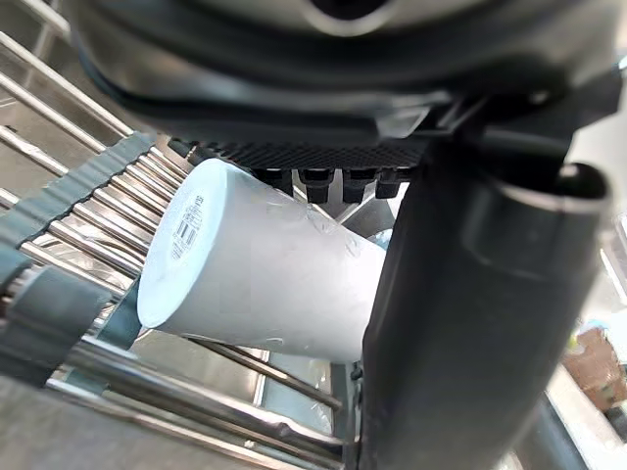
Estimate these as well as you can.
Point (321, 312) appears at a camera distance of 115 millimeters.
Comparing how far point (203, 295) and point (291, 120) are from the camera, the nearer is point (291, 120).
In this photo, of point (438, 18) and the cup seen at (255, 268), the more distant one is the cup seen at (255, 268).
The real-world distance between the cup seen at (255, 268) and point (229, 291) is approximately 11 millimeters.
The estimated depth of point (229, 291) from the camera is 101 millimeters.
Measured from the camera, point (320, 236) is 116 millimeters away.
